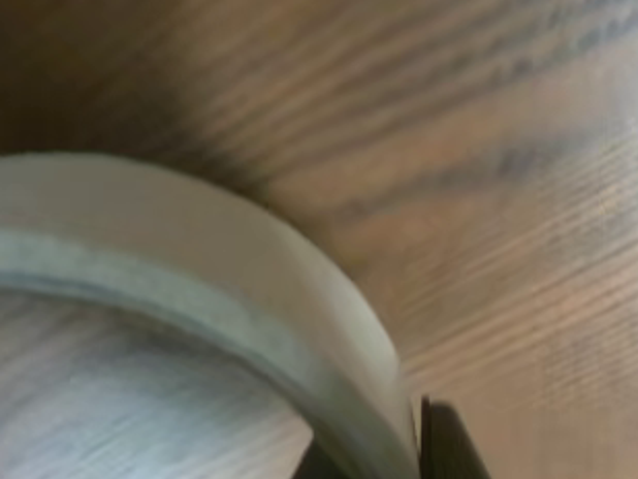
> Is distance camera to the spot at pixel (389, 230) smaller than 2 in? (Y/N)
N
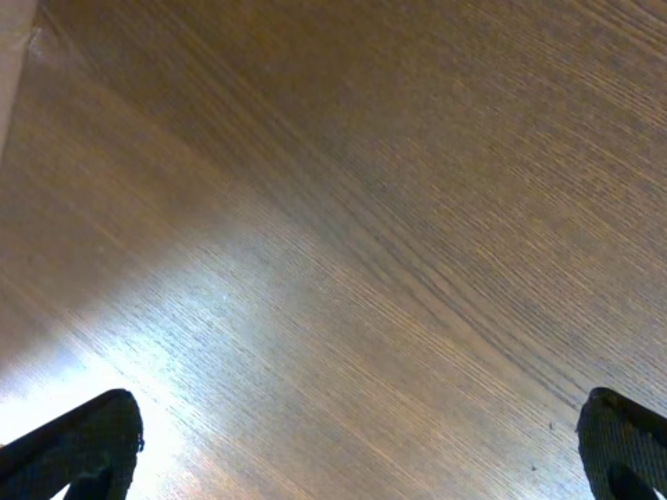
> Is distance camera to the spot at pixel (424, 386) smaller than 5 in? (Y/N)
N
